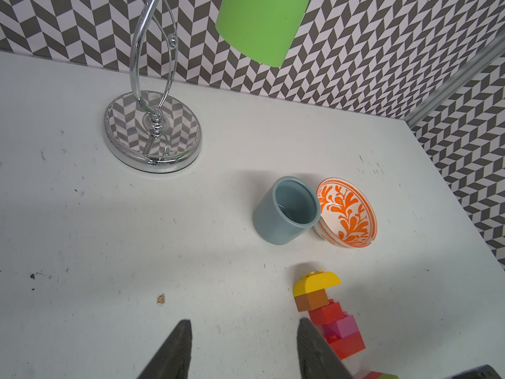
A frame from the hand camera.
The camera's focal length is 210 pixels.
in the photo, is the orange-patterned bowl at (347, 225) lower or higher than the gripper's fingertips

higher

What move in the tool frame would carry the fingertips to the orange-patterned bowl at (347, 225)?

19.9 cm to the right, 11.3 cm down and 25.8 cm forward

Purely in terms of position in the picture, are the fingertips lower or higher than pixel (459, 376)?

higher

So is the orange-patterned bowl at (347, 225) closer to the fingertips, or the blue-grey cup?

the blue-grey cup

